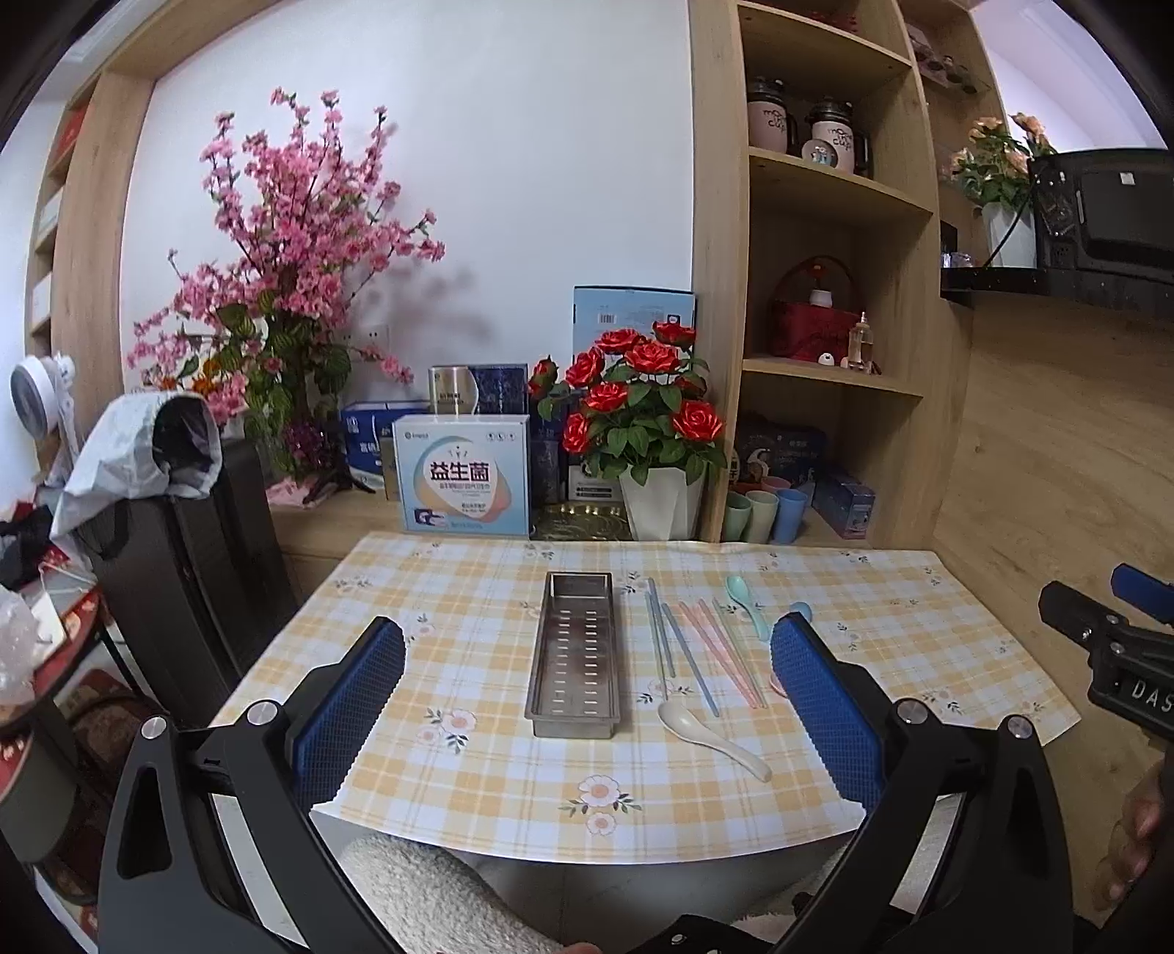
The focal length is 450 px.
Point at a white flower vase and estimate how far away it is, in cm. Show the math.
Position in the image: (662, 508)
Endpoints: (625, 505), (698, 503)
Span in pixels = sqrt((698 - 625)^2 + (505 - 503)^2) = 73 px
True span ≈ 13.7 cm
Depth = focal length * true span / span in pixels = 450 * 13.7 / 73 = 84.5 cm
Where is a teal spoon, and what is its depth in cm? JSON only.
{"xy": [735, 588], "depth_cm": 68.4}
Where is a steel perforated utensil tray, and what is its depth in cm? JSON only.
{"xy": [572, 700], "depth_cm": 48.3}
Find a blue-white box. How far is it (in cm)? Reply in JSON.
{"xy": [462, 468], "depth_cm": 87.3}
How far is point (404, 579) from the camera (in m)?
0.705
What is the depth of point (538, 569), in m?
0.752
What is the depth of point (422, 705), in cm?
45.7
